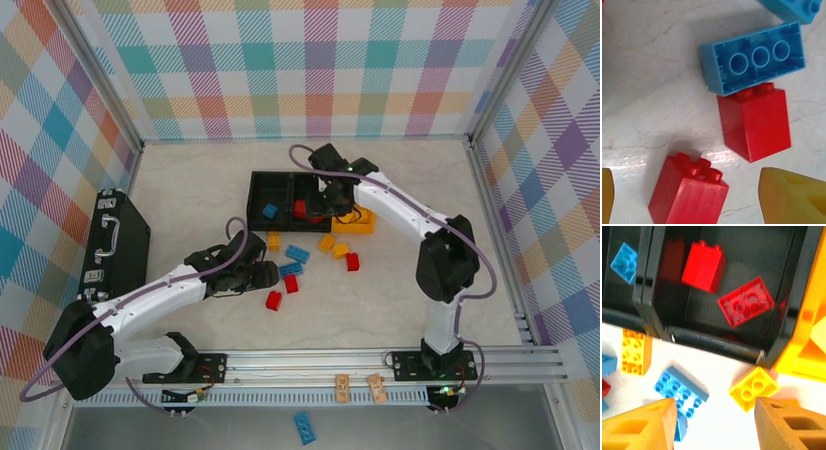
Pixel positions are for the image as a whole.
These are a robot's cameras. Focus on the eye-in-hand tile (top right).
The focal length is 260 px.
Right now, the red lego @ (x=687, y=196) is 5.4 centimetres from the gripper tips.
